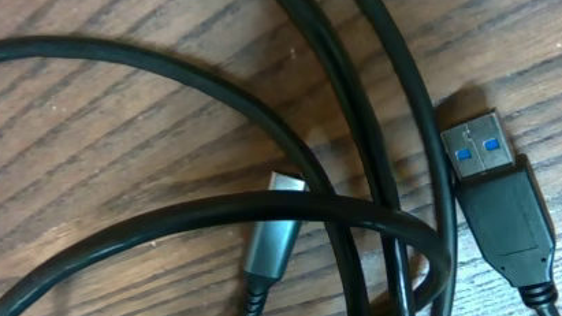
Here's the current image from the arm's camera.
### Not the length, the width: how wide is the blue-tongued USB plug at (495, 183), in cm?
1.7

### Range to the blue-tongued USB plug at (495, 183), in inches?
3.8

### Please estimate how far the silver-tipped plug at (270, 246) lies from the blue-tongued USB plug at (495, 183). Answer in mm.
54

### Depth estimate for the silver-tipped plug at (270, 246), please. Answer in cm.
10.7

